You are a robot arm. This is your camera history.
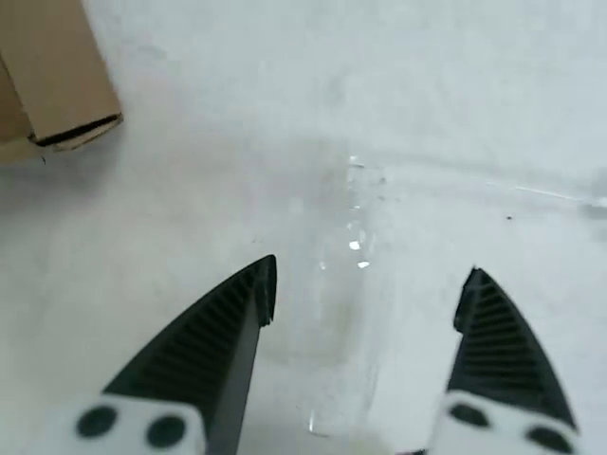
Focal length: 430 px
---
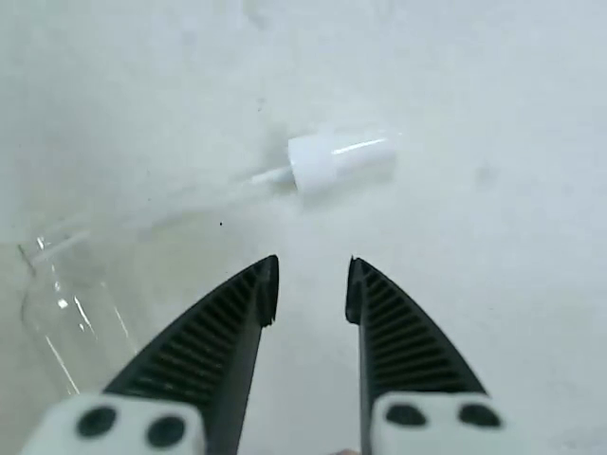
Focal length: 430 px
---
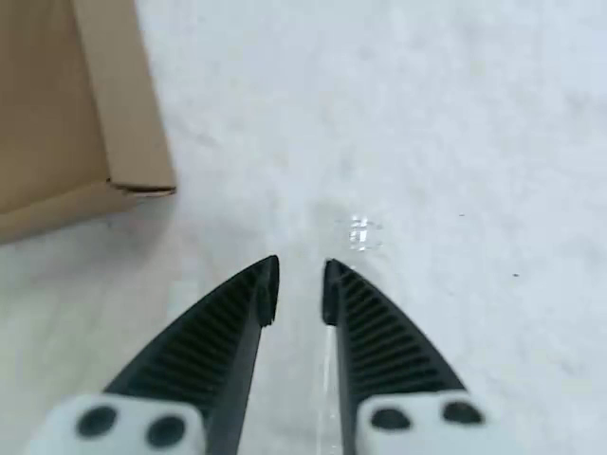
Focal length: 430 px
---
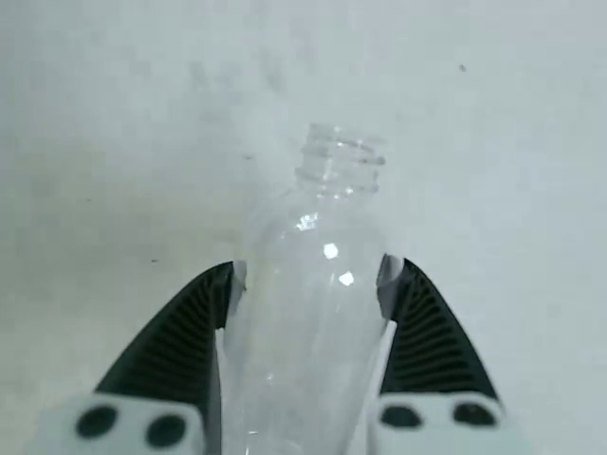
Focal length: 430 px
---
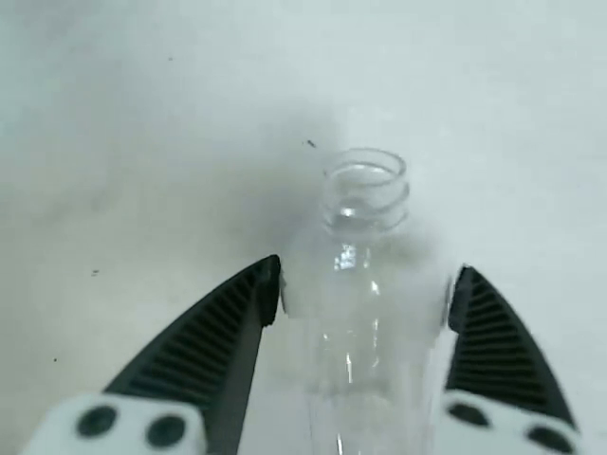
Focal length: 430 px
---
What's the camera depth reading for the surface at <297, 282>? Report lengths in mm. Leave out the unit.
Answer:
139
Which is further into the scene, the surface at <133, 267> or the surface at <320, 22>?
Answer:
surface at <133, 267>
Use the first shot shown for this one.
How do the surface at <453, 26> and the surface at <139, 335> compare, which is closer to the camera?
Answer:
surface at <453, 26>
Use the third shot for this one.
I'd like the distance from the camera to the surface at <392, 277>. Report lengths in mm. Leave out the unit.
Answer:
194
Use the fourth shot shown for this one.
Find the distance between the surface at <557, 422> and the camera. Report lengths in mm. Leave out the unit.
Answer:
198
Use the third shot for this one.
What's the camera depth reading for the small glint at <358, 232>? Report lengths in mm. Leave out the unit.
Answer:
197
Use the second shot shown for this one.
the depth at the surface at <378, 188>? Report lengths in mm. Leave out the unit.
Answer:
181
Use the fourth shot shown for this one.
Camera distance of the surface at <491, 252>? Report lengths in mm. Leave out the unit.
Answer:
182
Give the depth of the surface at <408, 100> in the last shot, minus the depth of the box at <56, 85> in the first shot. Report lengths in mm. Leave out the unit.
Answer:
-27
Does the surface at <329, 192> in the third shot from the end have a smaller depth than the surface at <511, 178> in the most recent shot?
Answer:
nope
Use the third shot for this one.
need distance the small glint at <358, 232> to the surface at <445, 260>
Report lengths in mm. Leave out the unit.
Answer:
40
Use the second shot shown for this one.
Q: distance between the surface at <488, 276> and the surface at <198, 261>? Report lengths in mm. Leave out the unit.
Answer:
130
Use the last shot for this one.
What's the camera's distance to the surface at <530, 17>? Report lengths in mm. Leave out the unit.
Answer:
103
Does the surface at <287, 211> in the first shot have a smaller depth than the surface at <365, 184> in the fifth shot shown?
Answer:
nope
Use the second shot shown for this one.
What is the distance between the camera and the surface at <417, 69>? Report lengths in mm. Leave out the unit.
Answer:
169
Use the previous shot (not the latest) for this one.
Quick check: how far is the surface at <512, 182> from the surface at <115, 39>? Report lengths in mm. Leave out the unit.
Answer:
165
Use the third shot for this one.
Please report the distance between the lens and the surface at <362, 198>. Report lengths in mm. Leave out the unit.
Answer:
196
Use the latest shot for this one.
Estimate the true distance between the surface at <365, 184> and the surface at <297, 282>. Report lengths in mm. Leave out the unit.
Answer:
39
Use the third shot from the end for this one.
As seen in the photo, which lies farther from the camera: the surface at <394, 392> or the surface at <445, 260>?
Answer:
surface at <445, 260>
